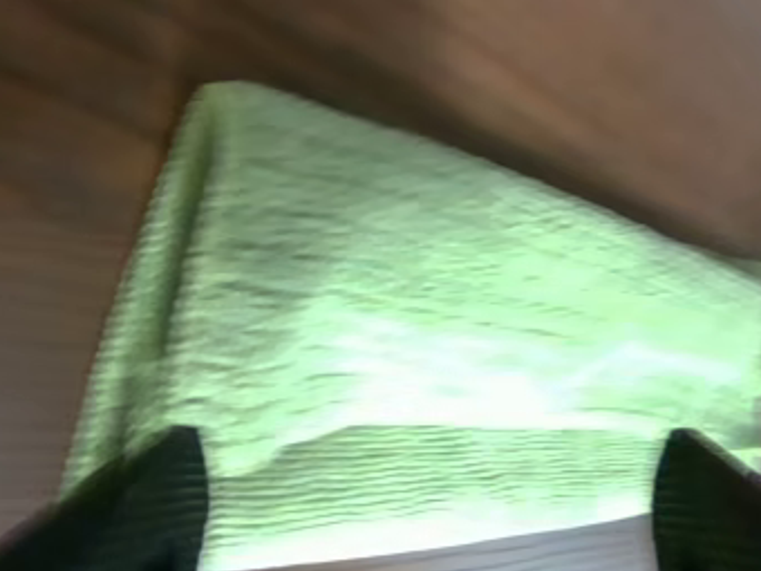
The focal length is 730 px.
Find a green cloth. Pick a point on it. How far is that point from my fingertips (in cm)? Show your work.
Where the fingertips would meet: at (417, 465), depth ~ 9.5 cm
Green cloth: at (435, 343), depth ~ 19.1 cm
Ahead = object depth - fingertip depth = 19.1 - 9.5 = 9.6 cm
Right of the fingertips ~ 0.4 cm
Down from the fingertips ~ 0.2 cm
Total distance = sqrt(ahead**2 + right**2 + down**2) = sqrt(9.6**2 + 0.4**2 + 0.2**2) = 9.6 cm
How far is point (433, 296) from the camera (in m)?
0.188
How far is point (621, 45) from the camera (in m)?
0.258
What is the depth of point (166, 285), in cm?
15.4
